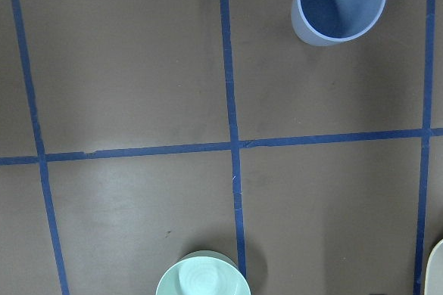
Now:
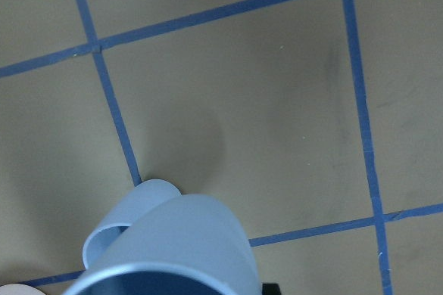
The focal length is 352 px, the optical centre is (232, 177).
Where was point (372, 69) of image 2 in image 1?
[236, 11]
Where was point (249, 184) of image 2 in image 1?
[128, 96]
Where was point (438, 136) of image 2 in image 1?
[285, 77]
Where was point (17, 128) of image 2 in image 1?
out of view
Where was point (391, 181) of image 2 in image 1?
[246, 112]
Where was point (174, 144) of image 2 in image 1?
[66, 49]
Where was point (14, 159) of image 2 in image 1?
out of view
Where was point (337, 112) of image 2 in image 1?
[206, 43]
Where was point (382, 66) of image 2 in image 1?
[244, 10]
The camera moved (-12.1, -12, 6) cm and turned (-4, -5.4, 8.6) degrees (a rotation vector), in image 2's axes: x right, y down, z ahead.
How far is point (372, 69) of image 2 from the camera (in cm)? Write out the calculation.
Same point in image 1: (236, 11)
Lens distortion: small
Without the rotation = (236, 11) rotated by (4, 5.4, -8.6) degrees = (242, -22)
Parallax in x = 242 - 372 = -130 px
Pixels from centre = 242 - 232 = 10 px
Depth = (focal length · move right - pixels from centre · move ahead) / parallax = (352 · (-12.1) - 10 · 6) / (-130) = (-4259.2 - 60) / (-130) = -4319.2 / (-130) = 33.2 cm
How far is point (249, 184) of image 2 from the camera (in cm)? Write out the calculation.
Same point in image 1: (128, 96)
Lens distortion: small
Without the rotation = (128, 96) rotated by (4, 5.4, -8.6) degrees = (149, 86)
Parallax in x = 149 - 249 = -100 px
Pixels from centre = 149 - 232 = -83 px
Depth = (focal length · move right - pixels from centre · move ahead) / parallax = (352 · (-12.1) - (-83) · 6) / (-100) = (-4259.2 - (-498)) / (-100) = -3761.2 / (-100) = 37.6 cm
